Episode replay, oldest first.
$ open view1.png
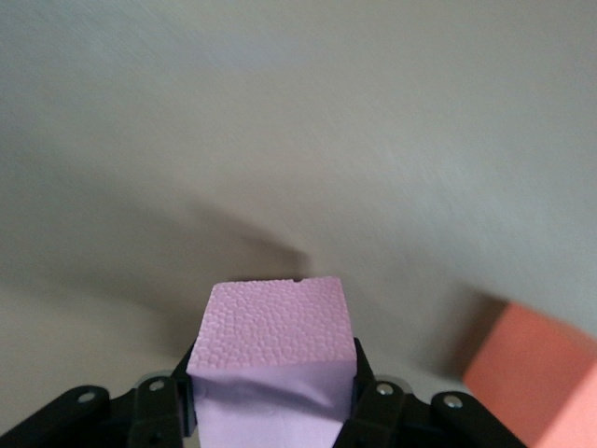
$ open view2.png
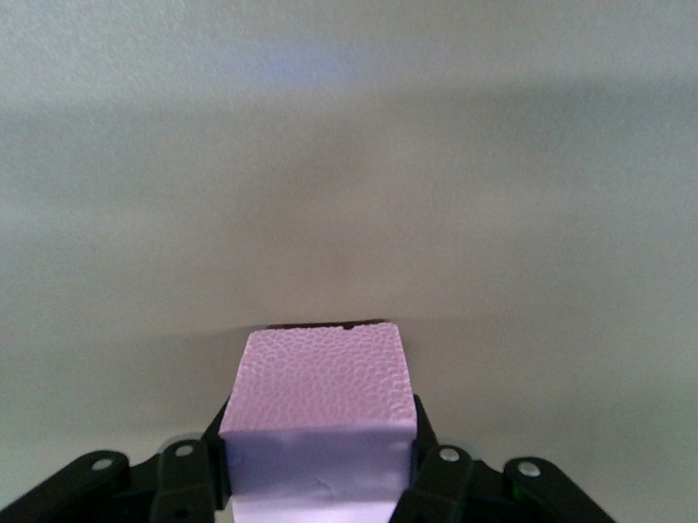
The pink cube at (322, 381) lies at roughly 5 in from the camera.
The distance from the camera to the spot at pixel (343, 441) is 5 in.
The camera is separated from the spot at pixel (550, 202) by 6 in.
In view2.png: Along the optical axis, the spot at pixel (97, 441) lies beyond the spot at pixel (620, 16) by 3 in.
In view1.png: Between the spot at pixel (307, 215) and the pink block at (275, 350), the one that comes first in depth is the pink block at (275, 350).
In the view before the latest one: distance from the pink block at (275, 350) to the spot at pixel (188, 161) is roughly 4 in
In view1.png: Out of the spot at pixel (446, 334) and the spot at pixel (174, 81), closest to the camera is the spot at pixel (174, 81).
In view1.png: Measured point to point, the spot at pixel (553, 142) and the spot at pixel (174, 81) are 8 in apart.
